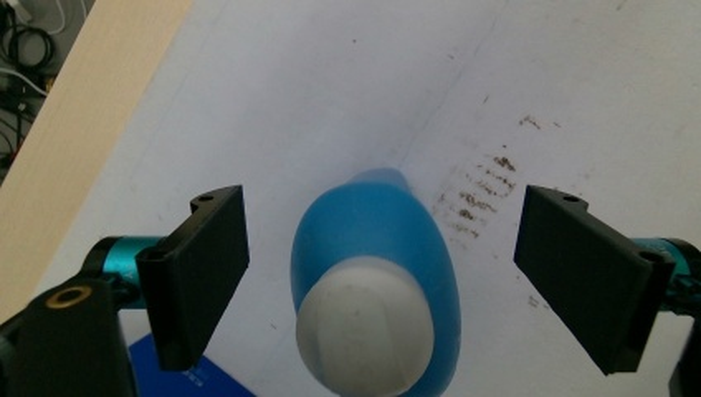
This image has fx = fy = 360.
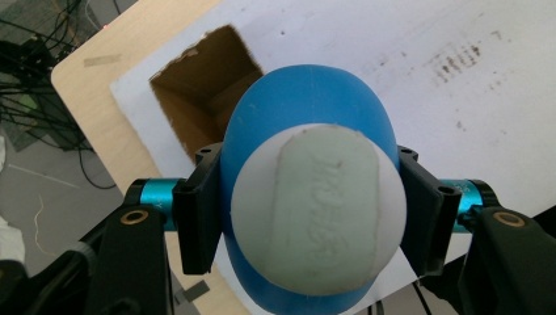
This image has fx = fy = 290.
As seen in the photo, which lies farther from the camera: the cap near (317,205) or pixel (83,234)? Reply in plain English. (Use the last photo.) Measured from the camera, the farther of the cap near (317,205) and pixel (83,234) is pixel (83,234).
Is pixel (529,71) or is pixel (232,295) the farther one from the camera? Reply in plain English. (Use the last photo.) Of pixel (529,71) and pixel (232,295), the one farther from the camera is pixel (232,295).
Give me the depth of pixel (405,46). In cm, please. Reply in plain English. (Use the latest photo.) Pixel (405,46) appears at a camera distance of 39.5 centimetres.
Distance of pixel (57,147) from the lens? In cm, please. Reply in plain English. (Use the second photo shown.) From the lens, pixel (57,147) is about 122.2 centimetres away.
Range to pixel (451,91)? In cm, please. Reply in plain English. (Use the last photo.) Looking through the camera, pixel (451,91) is about 39.2 centimetres away.
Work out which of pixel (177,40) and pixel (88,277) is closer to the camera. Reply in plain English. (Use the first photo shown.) Comparing pixel (177,40) and pixel (88,277), the smaller distance from the camera belongs to pixel (88,277).
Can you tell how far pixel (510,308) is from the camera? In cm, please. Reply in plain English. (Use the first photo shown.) The depth of pixel (510,308) is 26.2 centimetres.
